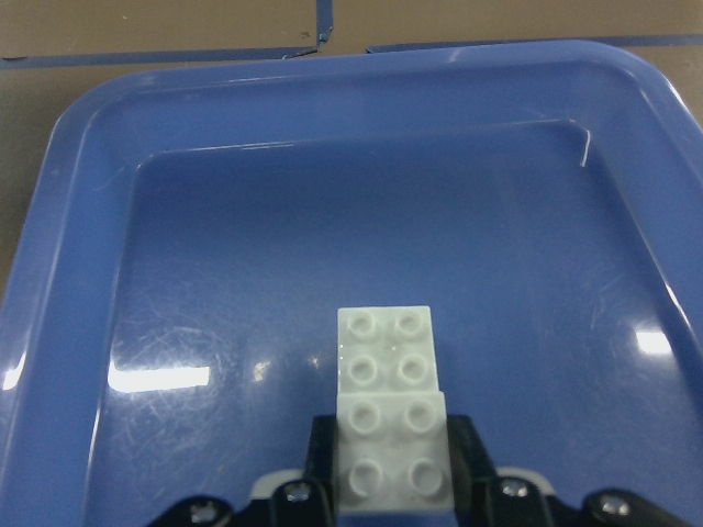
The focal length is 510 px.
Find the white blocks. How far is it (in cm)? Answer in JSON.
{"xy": [392, 423], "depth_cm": 14.5}
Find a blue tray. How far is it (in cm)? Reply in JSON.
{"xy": [66, 220], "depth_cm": 18.9}
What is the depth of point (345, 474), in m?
0.138
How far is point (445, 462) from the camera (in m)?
0.139
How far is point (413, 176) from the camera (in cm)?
23.4
